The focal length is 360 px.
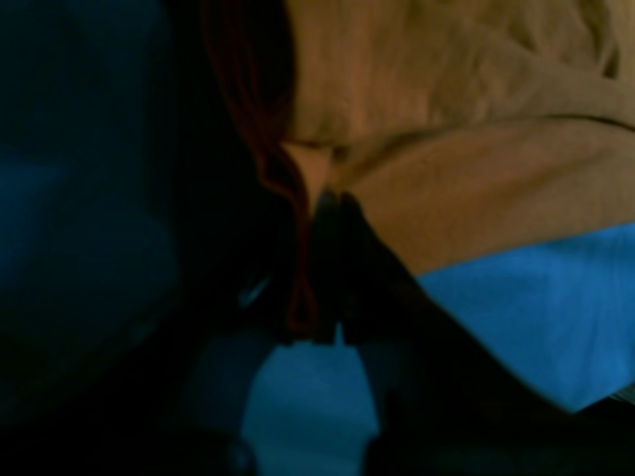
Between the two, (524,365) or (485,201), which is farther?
(524,365)

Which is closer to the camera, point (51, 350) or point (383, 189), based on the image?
point (51, 350)

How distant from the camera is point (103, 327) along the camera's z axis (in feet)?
0.298

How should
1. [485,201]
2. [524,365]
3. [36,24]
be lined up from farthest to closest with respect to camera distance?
1. [524,365]
2. [485,201]
3. [36,24]

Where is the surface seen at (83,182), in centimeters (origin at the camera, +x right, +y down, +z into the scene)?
(-5.6, -1.3, 8.5)

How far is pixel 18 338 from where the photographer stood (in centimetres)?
8.2

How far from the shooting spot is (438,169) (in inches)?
5.81

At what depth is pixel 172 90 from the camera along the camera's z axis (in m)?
0.094

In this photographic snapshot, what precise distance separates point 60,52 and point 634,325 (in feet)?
1.359

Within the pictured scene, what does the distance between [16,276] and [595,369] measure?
0.352 m

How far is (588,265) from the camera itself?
0.790 ft

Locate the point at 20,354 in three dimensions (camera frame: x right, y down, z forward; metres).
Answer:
(-0.069, 0.027, 0.082)

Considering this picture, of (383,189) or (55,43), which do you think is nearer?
(55,43)

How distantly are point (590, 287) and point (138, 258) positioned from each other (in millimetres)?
283

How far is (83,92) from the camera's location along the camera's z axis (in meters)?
0.083

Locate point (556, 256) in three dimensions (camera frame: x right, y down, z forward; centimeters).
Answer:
(14.4, 1.1, 21.5)

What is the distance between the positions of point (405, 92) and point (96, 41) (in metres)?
0.099

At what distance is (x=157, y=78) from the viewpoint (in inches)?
3.61

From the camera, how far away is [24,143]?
78mm

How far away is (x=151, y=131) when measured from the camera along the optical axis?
3.63 inches

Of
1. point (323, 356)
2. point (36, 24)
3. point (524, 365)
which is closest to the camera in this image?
point (36, 24)

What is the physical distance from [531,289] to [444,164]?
109mm
